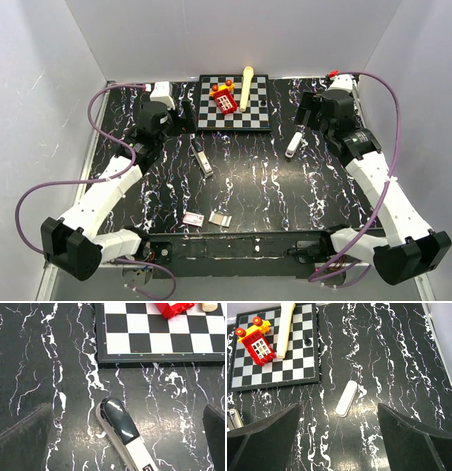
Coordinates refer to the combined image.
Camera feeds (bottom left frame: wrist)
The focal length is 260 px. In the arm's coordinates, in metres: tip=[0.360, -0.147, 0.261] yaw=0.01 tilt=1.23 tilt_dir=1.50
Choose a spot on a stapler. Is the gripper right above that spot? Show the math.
Stapler: at (129, 446)
Where the gripper would land: (92, 447)
Gap right in the image ≈ 0.043 m
Gap up in the image ≈ -0.002 m
Image right, in the arm's axes = (cos(yaw), sin(yaw)) = (cos(0.01), sin(0.01)) = (1.000, 0.010)
Image up, in the arm's axes = (-sin(yaw), cos(yaw)) = (-0.010, 1.000)
Move = gap right × image right + gap up × image up = 0.043 × (1.000, 0.010) + (-0.002) × (-0.010, 1.000) = (0.043, -0.002) m
Target = tip + move = (0.360, -0.147) + (0.043, -0.002) = (0.403, -0.149) m
Distance to move = √(0.043² + (-0.002)²) = 0.043 m
Lined up (within 0.02 m)? 0.043 ≥ 0.02, so no
